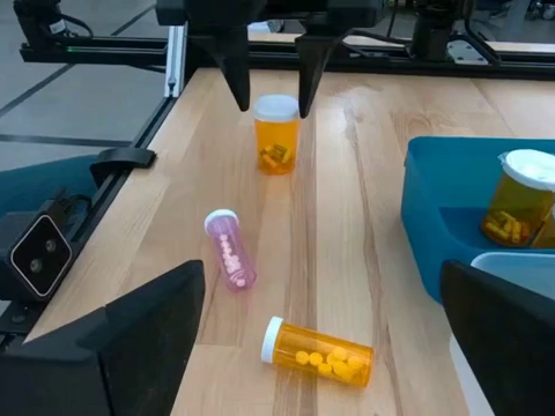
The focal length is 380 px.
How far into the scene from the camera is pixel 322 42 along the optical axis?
267mm

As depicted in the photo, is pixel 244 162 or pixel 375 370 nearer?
pixel 375 370

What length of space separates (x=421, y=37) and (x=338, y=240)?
411 millimetres

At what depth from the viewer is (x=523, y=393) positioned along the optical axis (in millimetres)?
73

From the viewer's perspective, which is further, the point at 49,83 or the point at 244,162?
the point at 49,83

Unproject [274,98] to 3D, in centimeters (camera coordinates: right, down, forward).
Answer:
(-0.2, -10.3, 35.4)

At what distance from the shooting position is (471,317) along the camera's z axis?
90mm

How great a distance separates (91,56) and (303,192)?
0.468m

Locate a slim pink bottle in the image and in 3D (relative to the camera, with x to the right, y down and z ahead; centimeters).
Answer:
[228,250], at (-3.6, 3.1, 27.5)

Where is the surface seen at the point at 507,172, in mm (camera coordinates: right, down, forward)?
(169, -26, 270)

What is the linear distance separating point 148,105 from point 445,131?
7.251 ft

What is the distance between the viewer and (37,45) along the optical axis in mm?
587

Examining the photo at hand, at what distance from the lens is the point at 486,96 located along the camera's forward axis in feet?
1.685

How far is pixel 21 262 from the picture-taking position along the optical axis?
0.231 meters

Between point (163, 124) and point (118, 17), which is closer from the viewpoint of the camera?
point (163, 124)

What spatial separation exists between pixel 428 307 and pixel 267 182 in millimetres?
183

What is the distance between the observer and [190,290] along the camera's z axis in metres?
0.093

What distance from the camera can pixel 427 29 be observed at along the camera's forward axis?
21.33 inches
